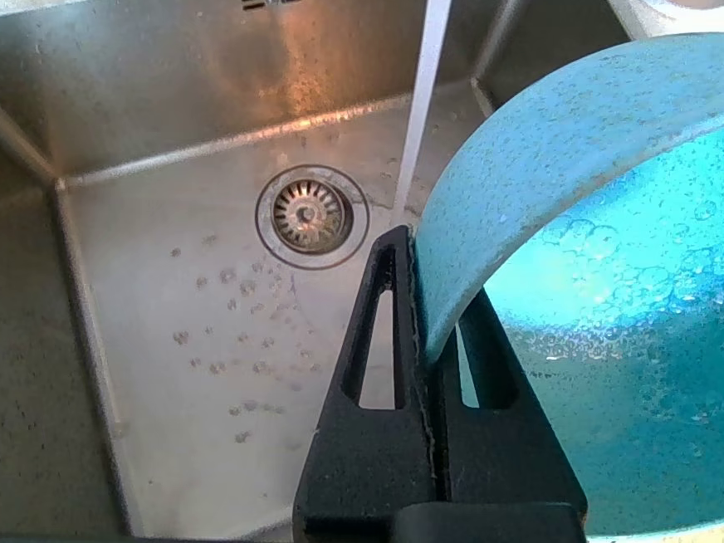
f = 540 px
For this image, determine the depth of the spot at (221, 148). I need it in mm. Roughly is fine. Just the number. 566
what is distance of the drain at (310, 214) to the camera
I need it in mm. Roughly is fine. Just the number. 558
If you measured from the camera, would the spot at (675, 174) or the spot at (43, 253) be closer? spot at (675, 174)
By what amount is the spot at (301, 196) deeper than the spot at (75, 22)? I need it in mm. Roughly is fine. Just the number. 175
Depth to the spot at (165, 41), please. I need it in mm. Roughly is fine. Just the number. 429
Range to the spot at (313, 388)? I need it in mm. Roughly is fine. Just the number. 509
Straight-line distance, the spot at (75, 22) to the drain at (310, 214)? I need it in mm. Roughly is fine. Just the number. 260
